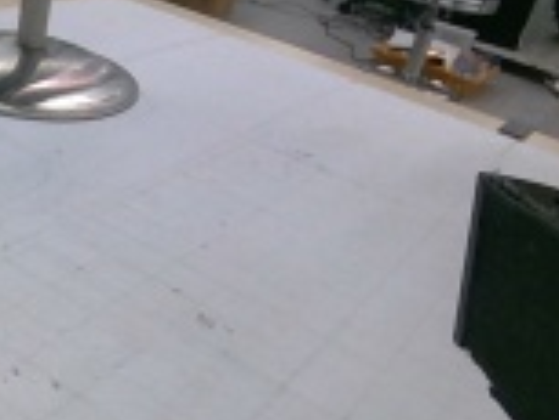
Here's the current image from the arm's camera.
1. Find the distance between pixel column 67, row 82 and the camera.
482 millimetres
2. Which is farther from the spot the photo was taken from, pixel column 403, row 45 or pixel column 89, row 217?
pixel column 403, row 45
3. Let me know whether pixel column 242, row 1 is farther from the camera than 8000 millimetres.
no
4. the camera and pixel column 400, row 166 less than 300 millimetres apart?
no
5. i need the depth for pixel column 188, row 74
574 millimetres
6. From this vantage point, how far off is pixel column 67, row 279?
312 millimetres
